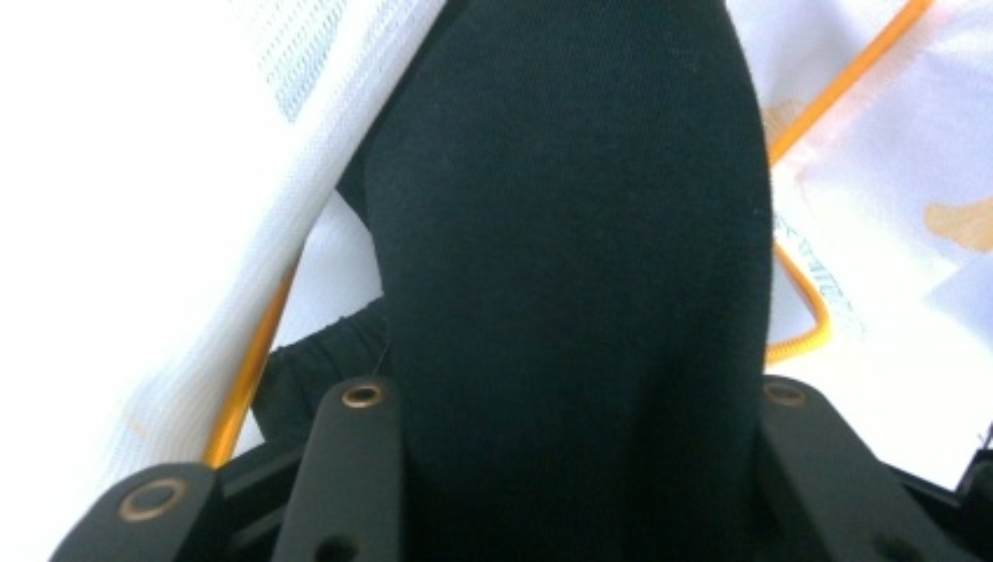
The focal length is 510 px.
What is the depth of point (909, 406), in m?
0.194
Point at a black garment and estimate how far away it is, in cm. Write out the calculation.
Pixel: (556, 179)
Edges: (386, 281), (770, 278)
Size in pixels = sqrt((770 - 386)^2 + (281 - 278)^2) = 384 px
True size ≈ 5.1 cm
Distance from the camera = focal length * true size / size in pixels = 510 * 5.1 / 384 = 6.8 cm
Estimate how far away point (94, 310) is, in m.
0.107
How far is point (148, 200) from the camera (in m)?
0.108
